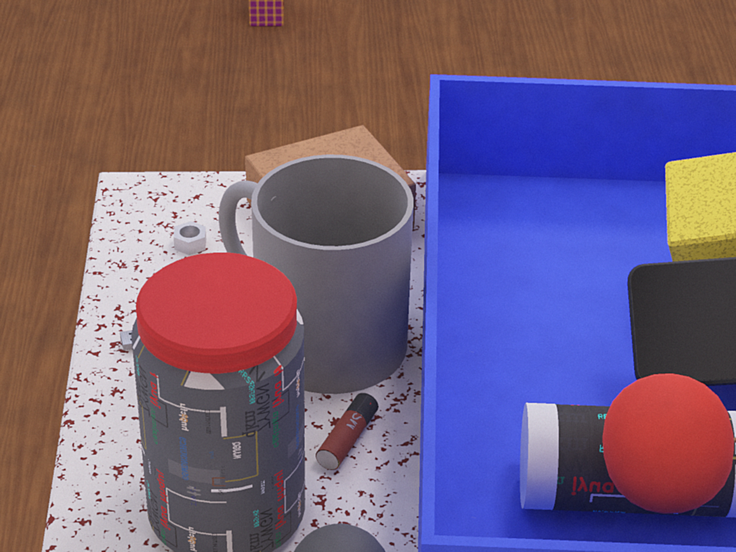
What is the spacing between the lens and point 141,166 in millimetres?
2183

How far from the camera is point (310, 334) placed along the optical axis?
921mm

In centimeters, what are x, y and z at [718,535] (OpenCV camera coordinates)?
(17.9, 13.3, 86.4)

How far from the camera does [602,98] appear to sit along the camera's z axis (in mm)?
1071

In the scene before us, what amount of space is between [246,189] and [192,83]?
1419mm

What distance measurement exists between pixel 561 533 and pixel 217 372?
8.40 inches

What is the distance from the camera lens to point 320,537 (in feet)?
2.616

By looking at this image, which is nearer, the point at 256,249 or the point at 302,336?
the point at 302,336

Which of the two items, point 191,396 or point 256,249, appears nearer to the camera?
point 191,396

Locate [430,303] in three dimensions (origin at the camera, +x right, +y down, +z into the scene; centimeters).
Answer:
(3.3, 1.5, 89.3)

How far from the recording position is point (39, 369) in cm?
187.2

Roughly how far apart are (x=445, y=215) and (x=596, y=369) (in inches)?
6.54

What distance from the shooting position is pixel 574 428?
0.846m

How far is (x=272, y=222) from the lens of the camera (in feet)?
3.132

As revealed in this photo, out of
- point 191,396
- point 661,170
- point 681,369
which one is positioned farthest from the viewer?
point 661,170

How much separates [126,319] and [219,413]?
0.234 m

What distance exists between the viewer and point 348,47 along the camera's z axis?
2426 mm
